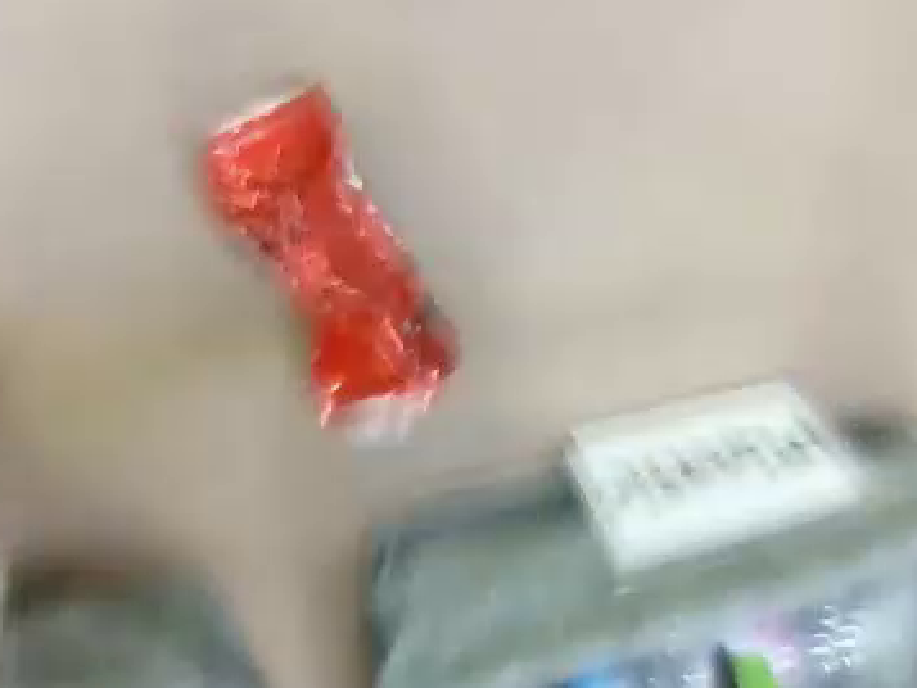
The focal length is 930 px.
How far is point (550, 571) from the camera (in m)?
0.345
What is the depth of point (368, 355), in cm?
33.4
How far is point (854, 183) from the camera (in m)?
0.385
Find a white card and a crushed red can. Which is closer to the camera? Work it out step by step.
White card: pixel (717, 468), depth ≈ 37.5 cm
Crushed red can: pixel (286, 186), depth ≈ 30.5 cm
Compare the depths: 30.5 < 37.5
Answer: crushed red can
